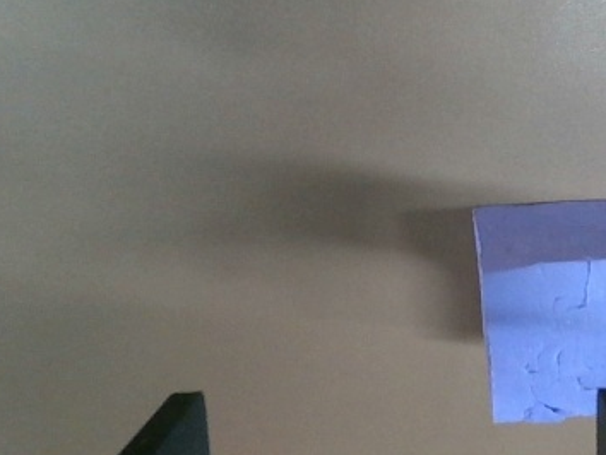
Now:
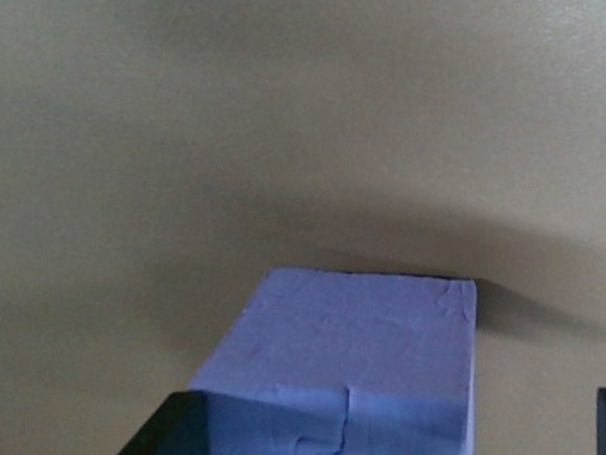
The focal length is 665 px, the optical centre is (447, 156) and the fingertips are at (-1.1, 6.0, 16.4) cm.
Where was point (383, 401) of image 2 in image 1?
out of view
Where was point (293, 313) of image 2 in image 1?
[514, 229]
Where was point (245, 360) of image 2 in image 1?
[506, 254]
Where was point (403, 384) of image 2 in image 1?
out of view
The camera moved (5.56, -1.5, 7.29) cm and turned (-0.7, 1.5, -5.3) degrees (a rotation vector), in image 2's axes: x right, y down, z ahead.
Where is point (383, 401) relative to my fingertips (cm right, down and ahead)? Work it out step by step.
Match in image 1: out of view, so can't triangulate
Estimated depth ≈ 14.1 cm
Right of the camera = (x - centre x) × depth / focal length = (383 - 447) × 14.1 / 665 = -1.4 cm
Down from the camera = (y - centre y) × depth / focal length = (401 - 156) × 14.1 / 665 = 5.2 cm
From the fingertips = (right, down, depth) - fingertips = (-1.4, 5.2, 14.1) - (-1.1, 6.0, 16.4) = (-0.3, -0.8, -2.3) cm
Between the fingers? maybe
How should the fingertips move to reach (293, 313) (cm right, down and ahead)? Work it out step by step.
Match in image 1: (514, 229)
Lens distortion: small
Without the rotation = (514, 229) rotated by (0.7, -1.5, 5.3) degrees = (490, 226)
Parallax in x = 490 - 293 = 197 px
Pixels from centre = 490 - 447 = 43 px
Depth = (focal length × move right - pixels from centre × move ahead) / parallax = (665 × 5.56 - 43 × 7.29) / 197 = (3697.4 - 313.47) / 197 = 3383.93 / 197 = 17.2 cm
Right of the camera = (x - centre x) × depth / focal length = (293 - 447) × 17.2 / 665 = -4.0 cm
Down from the camera = (y - centre y) × depth / focal length = (313 - 156) × 17.2 / 665 = 4.1 cm
From the fingertips = (right, down, depth) - fingertips = (-4.0, 4.1, 17.2) - (-1.1, 6.0, 16.4) = (-2.9, -1.9, 0.8) cm
Between the fingers? no
